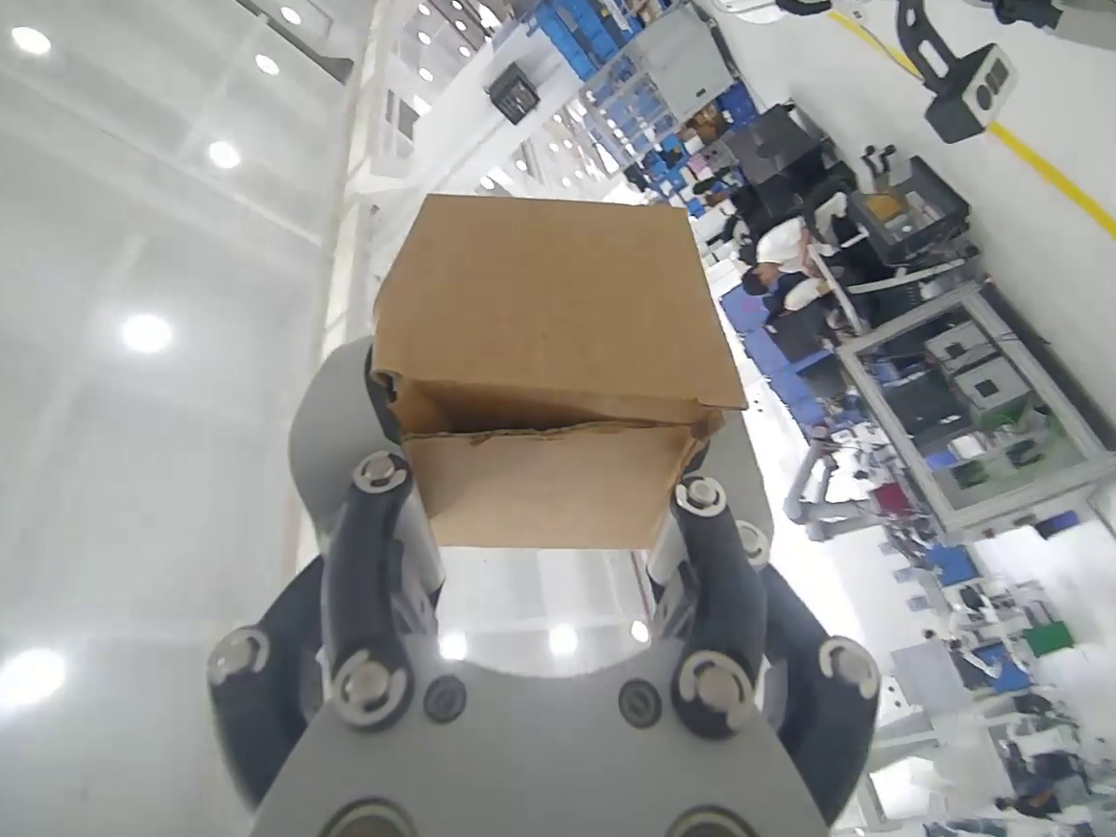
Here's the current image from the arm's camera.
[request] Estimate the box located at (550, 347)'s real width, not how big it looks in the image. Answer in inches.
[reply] Approximately 3.1 in
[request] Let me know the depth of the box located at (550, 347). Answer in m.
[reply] Approximately 0.102 m
